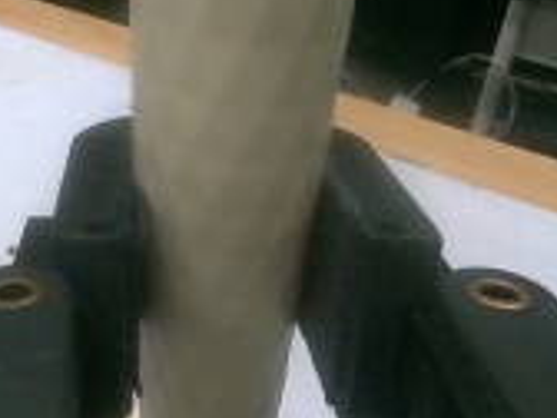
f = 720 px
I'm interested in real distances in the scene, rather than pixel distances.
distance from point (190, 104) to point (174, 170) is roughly 9 mm
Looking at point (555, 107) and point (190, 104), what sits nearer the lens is point (190, 104).
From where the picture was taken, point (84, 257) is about 74 mm away.
